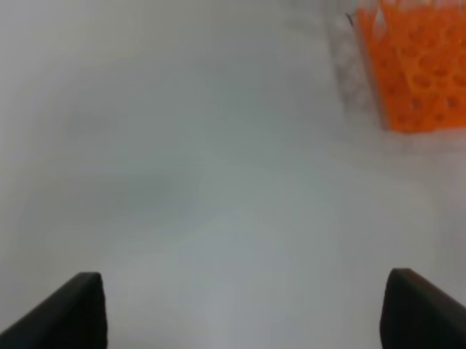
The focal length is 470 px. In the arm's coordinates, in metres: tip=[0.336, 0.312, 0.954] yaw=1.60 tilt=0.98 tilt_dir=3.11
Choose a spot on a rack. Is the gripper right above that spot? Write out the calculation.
Rack: pixel (430, 70)
Going straight down, the gripper lands: below the image
Offset right in the image ~ 0.188 m
Offset up in the image ~ 0.274 m
Image right, in the arm's axes = (cos(yaw), sin(yaw)) = (cos(1.60), sin(1.60)) = (-0.029, 1.000)
Image up, in the arm's axes = (-sin(yaw), cos(yaw)) = (-1.000, -0.029)
Move = offset right * image right + offset up * image up = 0.188 * (-0.029, 1.000) + 0.274 * (-1.000, -0.029) = (-0.279, 0.180) m
New position = tip + move = (0.336, 0.312) + (-0.279, 0.180) = (0.057, 0.492) m
Distance to move = sqrt((-0.279)**2 + 0.180**2) = 0.332 m
Lined up (within 0.02 m)? 0.332 >= 0.02, so no
